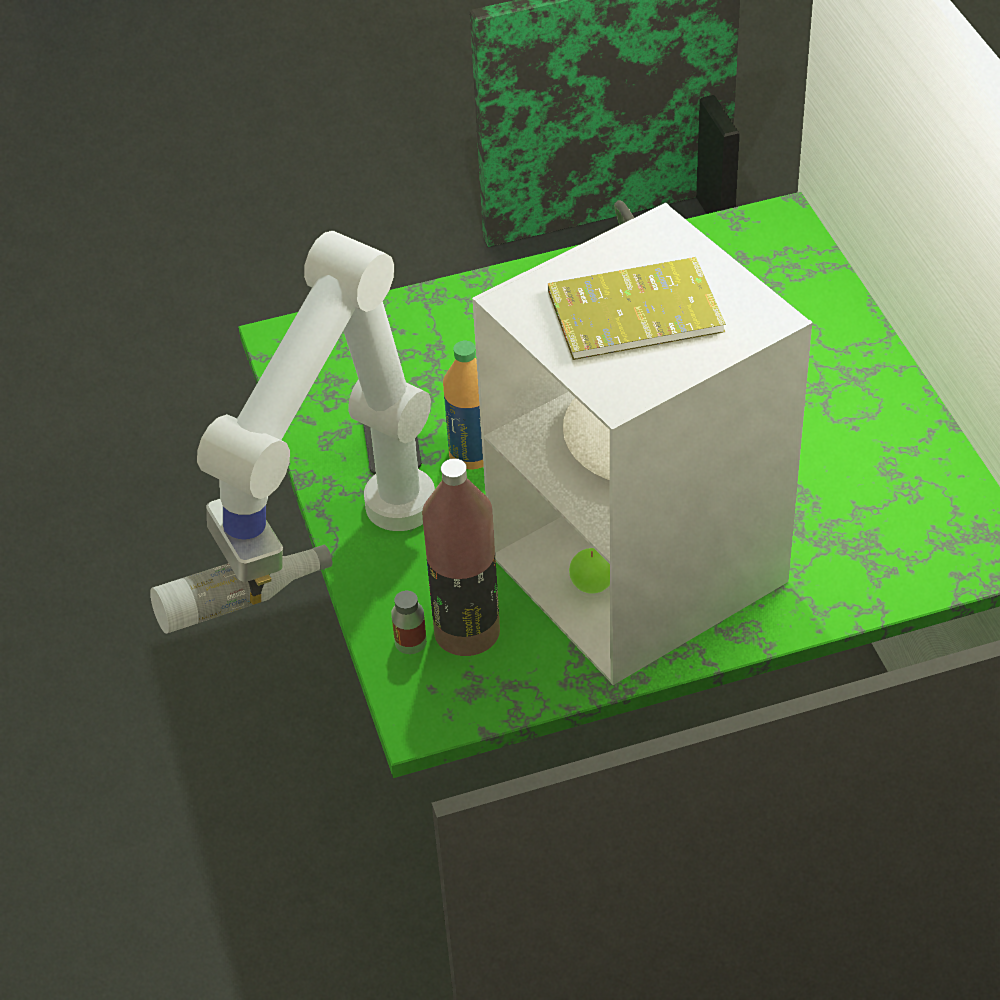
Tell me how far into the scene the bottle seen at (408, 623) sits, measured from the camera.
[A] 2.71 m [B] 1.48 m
[A] 2.71 m
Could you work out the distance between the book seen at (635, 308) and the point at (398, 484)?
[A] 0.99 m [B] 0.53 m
[B] 0.53 m
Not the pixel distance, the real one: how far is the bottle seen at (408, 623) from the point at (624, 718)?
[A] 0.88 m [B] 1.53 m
[A] 0.88 m
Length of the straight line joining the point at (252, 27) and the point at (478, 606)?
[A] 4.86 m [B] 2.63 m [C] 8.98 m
[B] 2.63 m
